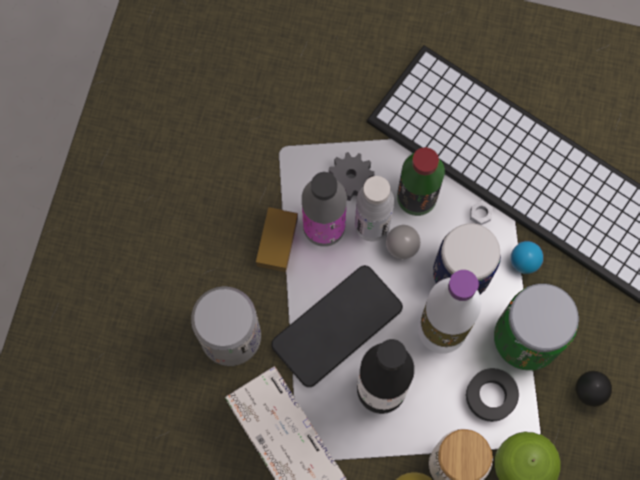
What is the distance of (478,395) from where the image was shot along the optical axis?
4.566 feet

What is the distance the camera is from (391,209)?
1374mm

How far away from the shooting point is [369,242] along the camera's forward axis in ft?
4.808

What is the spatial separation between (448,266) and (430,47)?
1.122 ft

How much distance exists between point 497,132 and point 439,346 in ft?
0.967

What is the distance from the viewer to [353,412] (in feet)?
4.612

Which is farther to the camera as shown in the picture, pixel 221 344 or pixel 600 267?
pixel 600 267

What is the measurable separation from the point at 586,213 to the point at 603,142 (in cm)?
10.7

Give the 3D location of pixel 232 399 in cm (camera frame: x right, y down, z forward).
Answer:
(-10.1, 18.4, 134.7)

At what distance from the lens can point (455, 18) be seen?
5.098 ft

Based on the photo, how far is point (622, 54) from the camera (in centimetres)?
153.8

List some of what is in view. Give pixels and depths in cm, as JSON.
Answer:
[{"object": "keyboard", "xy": [518, 166], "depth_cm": 147.7}, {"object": "jar", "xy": [468, 254], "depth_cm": 135.5}]

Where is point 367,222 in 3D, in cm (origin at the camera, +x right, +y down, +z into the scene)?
(5.7, -2.1, 139.4)

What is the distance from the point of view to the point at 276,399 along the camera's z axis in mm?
1347

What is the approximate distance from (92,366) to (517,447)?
51.8 centimetres

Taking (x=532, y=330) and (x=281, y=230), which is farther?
(x=281, y=230)

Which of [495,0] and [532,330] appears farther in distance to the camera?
[495,0]

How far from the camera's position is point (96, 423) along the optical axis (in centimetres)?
140.6
